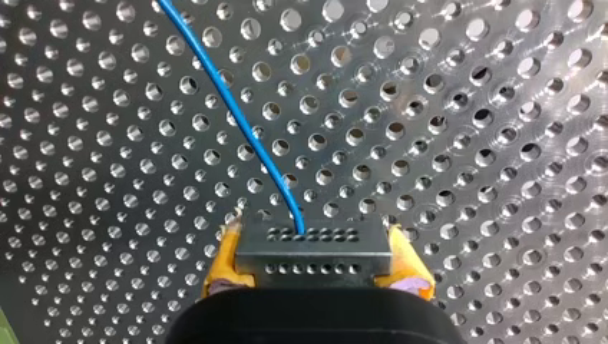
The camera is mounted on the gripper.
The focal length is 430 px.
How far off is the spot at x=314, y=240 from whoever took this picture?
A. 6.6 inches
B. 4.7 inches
B
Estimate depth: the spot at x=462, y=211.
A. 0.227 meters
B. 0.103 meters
A
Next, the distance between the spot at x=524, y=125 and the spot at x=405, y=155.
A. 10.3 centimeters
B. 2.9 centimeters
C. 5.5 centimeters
C
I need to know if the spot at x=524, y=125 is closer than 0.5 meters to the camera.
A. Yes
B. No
A
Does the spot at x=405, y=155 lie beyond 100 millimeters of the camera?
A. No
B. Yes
B
